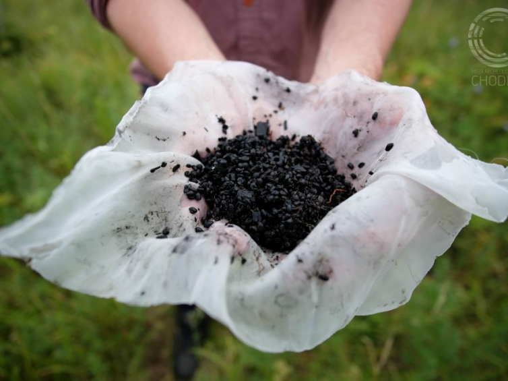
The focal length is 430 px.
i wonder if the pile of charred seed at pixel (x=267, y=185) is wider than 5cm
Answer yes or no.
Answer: Yes
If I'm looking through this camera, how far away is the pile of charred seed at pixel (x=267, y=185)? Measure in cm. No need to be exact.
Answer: 26
